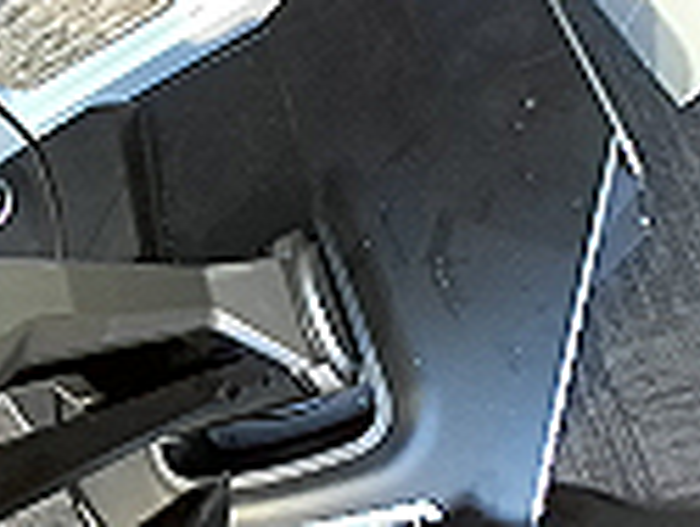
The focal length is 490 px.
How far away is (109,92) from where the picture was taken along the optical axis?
755 millimetres

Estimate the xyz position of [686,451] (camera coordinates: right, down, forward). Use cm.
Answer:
(40.5, 22.7, 62.7)

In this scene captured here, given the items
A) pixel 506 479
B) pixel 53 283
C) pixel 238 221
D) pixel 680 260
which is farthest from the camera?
pixel 680 260

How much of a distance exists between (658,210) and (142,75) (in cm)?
75.4

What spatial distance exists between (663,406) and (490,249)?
41.2cm

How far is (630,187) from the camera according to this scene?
1.263ft

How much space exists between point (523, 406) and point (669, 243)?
15.65 inches

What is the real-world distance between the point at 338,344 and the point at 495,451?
0.464ft

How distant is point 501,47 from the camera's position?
41.0 centimetres

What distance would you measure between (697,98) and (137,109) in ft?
2.20

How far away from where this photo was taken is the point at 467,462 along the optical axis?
0.37m

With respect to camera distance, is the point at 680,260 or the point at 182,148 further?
the point at 680,260

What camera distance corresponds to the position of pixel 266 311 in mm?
294

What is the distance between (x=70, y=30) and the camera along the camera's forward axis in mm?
657

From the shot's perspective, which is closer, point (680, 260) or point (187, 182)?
point (187, 182)

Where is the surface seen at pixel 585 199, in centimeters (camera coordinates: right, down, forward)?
(17.3, -4.7, 37.9)

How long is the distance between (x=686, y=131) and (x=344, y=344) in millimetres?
544

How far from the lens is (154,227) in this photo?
0.50m

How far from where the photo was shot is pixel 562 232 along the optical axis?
37.9 cm

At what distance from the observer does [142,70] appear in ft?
2.45

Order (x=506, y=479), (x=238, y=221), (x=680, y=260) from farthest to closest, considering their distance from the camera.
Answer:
1. (x=680, y=260)
2. (x=238, y=221)
3. (x=506, y=479)

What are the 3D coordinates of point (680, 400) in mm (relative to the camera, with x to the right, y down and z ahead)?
(399, 167, 630)
